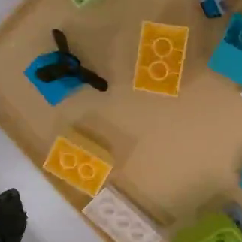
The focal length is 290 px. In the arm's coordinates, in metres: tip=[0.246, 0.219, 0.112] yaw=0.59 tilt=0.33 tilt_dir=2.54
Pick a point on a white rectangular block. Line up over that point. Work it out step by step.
White rectangular block: at (122, 221)
Where the gripper would land: (188, 115)
Error right in the image ≈ -0.057 m
Error up in the image ≈ -0.092 m
Image right, in the arm's axes = (cos(yaw), sin(yaw)) = (cos(0.59), sin(0.59)) = (0.831, 0.556)
Image up, in the arm's axes = (-sin(yaw), cos(yaw)) = (-0.556, 0.831)
Move = error right * image right + error up * image up = -0.057 * (0.831, 0.556) + (-0.092) * (-0.556, 0.831) = (0.004, -0.108) m
Goal = tip + move = (0.246, 0.219) + (0.004, -0.108) = (0.250, 0.111) m
Distance to move = sqrt(0.004^2 + (-0.108)^2) = 0.108 m
Lined up already (within 0.02 m)? 0.108 >= 0.02, so no
